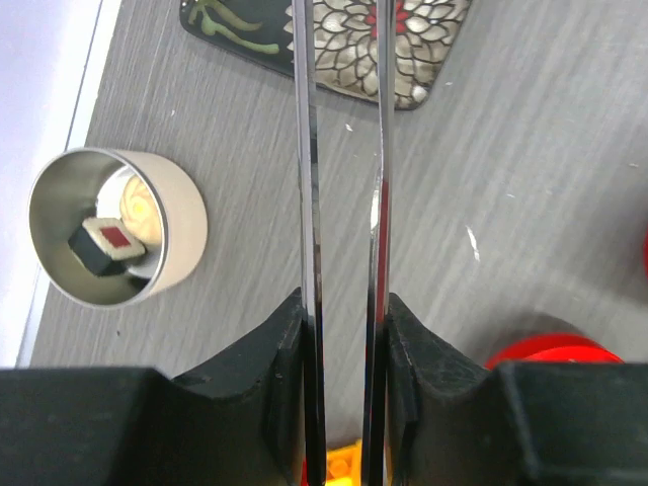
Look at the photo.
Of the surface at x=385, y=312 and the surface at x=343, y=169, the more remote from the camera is the surface at x=343, y=169.
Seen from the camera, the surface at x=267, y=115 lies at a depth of thirty-four centimetres.
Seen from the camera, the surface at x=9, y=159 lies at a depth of thirty-seven centimetres.
